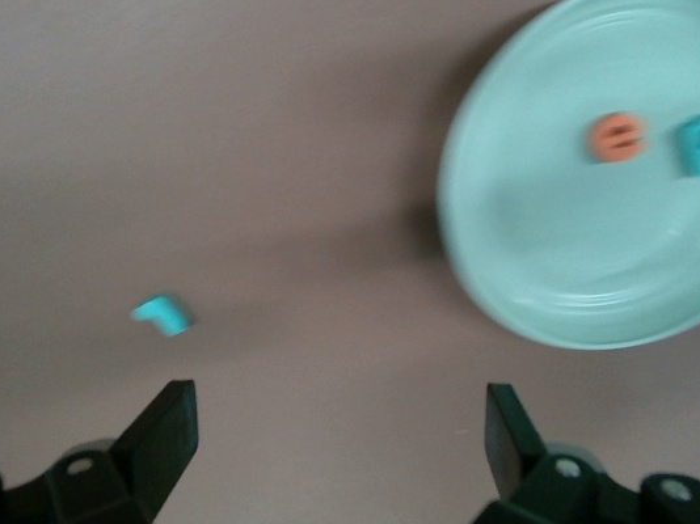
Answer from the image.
**Question:** Question for the scene: gripper goes 0.08 metres ahead in its facing direction — is the green plate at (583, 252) still beyond it?
**Answer:** Yes.

**Question:** Camera view: the green plate left or right of the gripper?
**Answer:** right

**Question:** What's the vertical misalignment between the gripper heading and the green plate, seen in the wrist cam, in meters? Leave out the unit. Use signs: + is down.
**Answer:** -0.021

